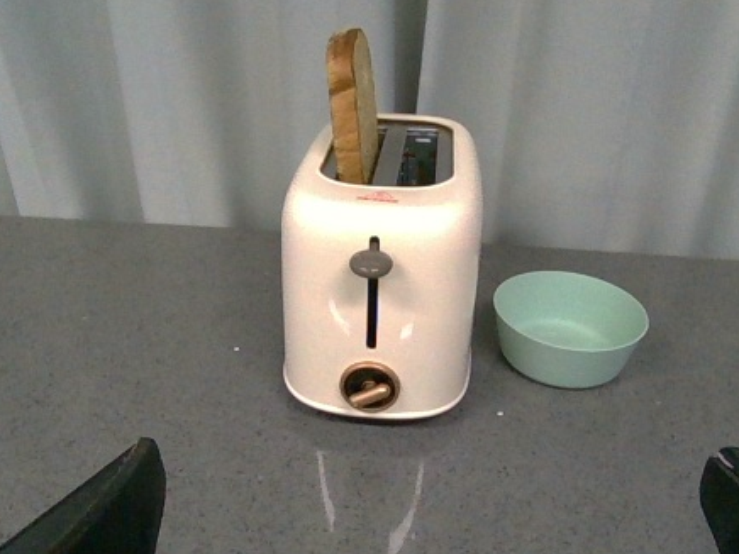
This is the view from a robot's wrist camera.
The camera is separated from the spot at <466, 439> by 0.46 m.
The range from the camera to the spot at <595, 532> is 0.39 m.
From the lens, the spot at <633, 99> is about 0.66 m away.
From the look of it, the spot at <631, 236> is 0.73 m from the camera.
From the lens, the spot at <348, 527> is about 0.39 m away.
